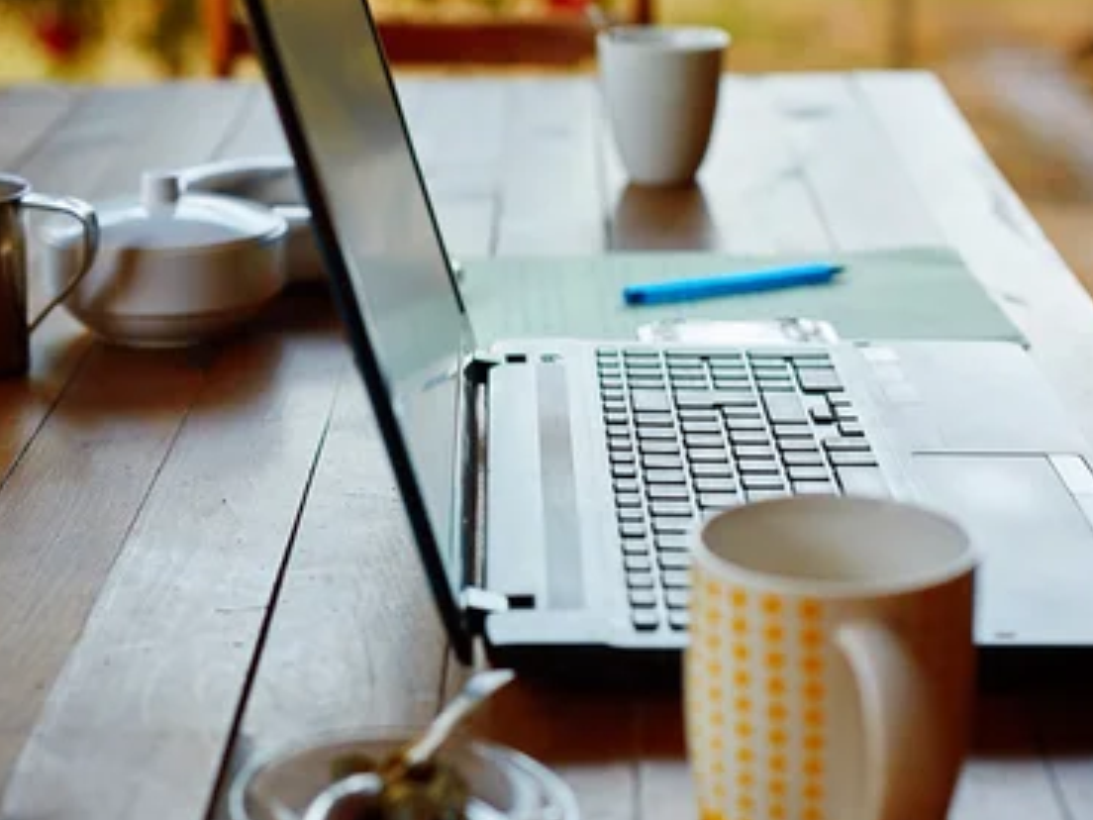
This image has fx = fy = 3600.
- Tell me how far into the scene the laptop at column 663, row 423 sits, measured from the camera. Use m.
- 1.340 m.
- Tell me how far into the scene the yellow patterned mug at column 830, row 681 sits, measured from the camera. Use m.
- 1.002 m.
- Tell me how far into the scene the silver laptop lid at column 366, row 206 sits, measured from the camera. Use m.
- 1.220 m.
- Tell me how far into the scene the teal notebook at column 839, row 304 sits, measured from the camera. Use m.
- 1.579 m.
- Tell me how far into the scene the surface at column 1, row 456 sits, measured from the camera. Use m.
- 1.382 m.
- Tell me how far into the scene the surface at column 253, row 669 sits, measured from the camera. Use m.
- 1.161 m.
